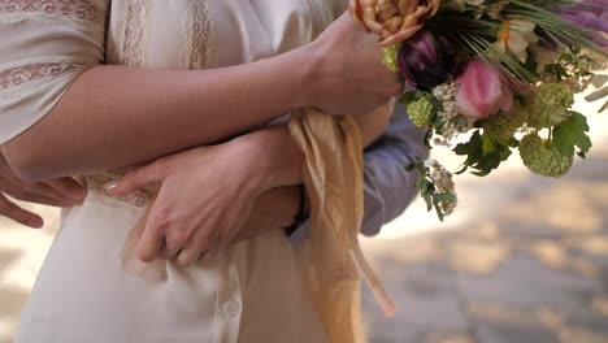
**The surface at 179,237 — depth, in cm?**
Around 134.5 cm

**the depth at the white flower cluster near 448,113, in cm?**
Around 115.9 cm

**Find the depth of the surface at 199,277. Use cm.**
Around 138.4 cm

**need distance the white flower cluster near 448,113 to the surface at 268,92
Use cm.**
Around 22.9 cm

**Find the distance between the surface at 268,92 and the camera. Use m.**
Around 1.286 m

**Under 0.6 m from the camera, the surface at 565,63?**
No

